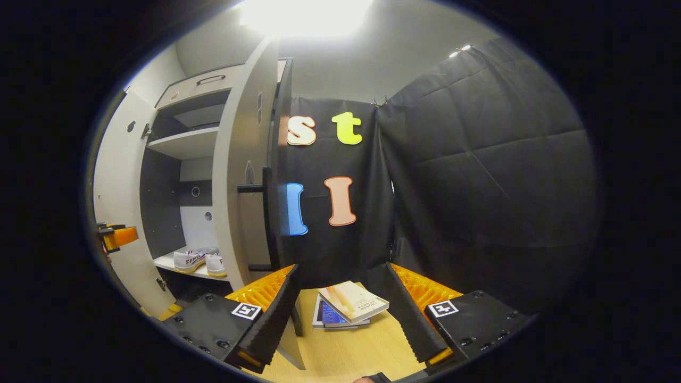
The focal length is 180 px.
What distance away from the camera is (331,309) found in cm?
56.3

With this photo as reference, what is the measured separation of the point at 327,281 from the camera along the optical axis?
998 millimetres

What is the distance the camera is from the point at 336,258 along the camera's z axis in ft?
3.337

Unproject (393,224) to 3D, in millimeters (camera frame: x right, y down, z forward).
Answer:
(333, 212, 1044)

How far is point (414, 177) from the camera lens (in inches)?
33.18

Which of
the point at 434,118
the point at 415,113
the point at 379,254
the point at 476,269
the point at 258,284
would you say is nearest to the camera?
the point at 258,284

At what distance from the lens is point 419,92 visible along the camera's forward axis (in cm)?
68.3

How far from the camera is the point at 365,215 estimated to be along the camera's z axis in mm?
1075

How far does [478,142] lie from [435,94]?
35.8cm

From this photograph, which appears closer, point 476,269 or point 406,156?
point 476,269

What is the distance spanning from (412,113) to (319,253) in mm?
1076

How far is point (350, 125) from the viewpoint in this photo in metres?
1.098

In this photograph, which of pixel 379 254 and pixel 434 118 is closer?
pixel 434 118

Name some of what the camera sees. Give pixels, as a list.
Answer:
- shoes [199,259]
- wooden floor [340,357]

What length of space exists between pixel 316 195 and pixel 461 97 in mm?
962

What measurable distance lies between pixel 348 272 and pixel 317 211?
1.642 feet

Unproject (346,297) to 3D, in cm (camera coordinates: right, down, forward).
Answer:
(1.8, 50.2, 62.1)

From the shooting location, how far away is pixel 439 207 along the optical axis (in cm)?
68.0
